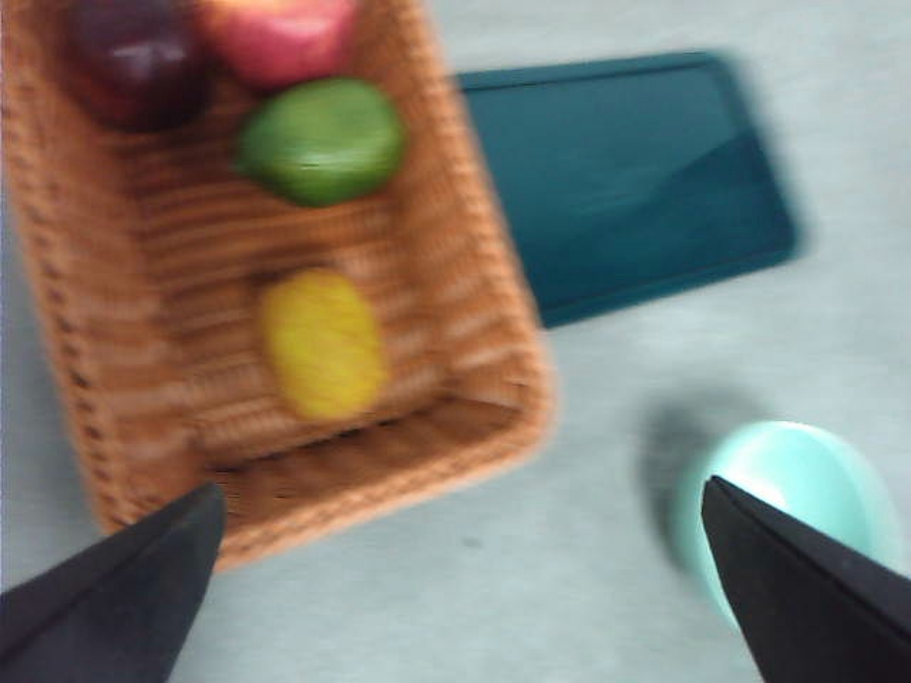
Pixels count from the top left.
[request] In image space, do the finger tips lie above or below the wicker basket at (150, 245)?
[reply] below
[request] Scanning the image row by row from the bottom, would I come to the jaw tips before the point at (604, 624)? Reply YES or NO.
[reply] NO
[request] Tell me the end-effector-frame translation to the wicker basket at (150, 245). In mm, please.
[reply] left by 153; up by 6; forward by 203
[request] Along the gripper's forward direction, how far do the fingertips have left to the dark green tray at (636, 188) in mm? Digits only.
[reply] 326
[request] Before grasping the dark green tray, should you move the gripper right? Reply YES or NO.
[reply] YES
